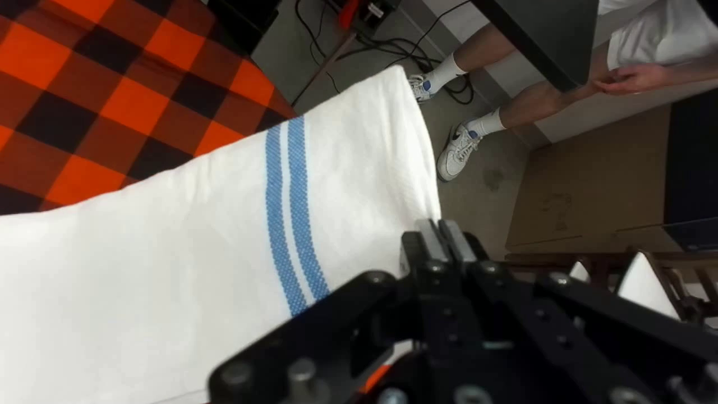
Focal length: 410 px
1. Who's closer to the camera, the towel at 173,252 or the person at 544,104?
Measured from the camera, the closer of the towel at 173,252 and the person at 544,104 is the towel.
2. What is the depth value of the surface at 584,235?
Relative to the camera, the surface at 584,235 sits at a depth of 137.5 centimeters.
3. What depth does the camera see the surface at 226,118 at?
The surface at 226,118 is at a depth of 39.9 centimeters.
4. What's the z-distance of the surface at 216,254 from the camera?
The surface at 216,254 appears at a camera distance of 20.5 centimeters.
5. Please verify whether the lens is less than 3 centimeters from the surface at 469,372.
Nope.
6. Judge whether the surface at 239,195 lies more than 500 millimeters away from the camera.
Nope.
